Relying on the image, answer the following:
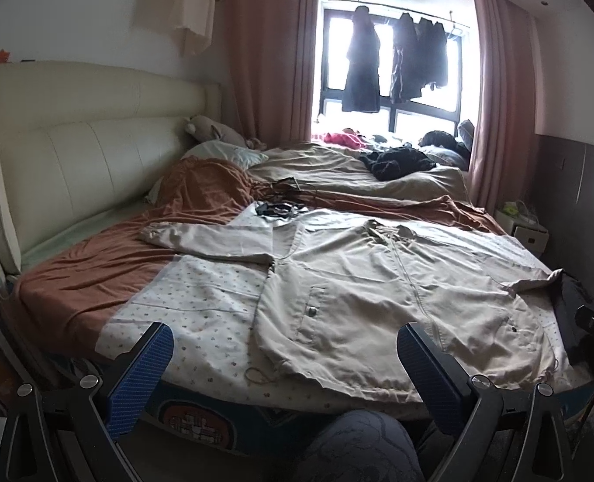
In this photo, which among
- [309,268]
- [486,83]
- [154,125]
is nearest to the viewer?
[309,268]

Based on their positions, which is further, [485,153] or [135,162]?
[485,153]

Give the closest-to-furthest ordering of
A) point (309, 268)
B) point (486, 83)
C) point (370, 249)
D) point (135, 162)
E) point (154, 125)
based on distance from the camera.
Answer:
1. point (309, 268)
2. point (370, 249)
3. point (135, 162)
4. point (154, 125)
5. point (486, 83)

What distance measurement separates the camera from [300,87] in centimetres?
161.6

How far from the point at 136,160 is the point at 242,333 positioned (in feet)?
3.200

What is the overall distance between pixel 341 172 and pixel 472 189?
101.9 cm

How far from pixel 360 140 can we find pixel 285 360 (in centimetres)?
207.9

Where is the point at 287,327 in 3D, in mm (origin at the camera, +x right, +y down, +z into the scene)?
(-14, 137, 408)

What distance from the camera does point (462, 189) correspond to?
137.9 centimetres

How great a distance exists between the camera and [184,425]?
382 millimetres

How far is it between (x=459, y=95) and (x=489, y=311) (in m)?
2.781

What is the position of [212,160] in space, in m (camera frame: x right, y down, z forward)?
(-0.392, -0.377, 1.170)

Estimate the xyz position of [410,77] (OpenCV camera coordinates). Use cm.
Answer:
(95.2, -134.6, 177.6)

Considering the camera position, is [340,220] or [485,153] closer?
[340,220]

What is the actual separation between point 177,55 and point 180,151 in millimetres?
759

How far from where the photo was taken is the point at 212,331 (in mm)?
387

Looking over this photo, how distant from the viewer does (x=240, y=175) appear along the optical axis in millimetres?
1182

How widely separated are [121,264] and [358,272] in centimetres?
57.7

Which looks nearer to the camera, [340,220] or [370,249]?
[370,249]

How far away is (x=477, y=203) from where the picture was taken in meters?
1.648

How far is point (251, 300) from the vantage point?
0.482 meters

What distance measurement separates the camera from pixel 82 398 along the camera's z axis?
0.052 m

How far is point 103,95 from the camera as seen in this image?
0.738m
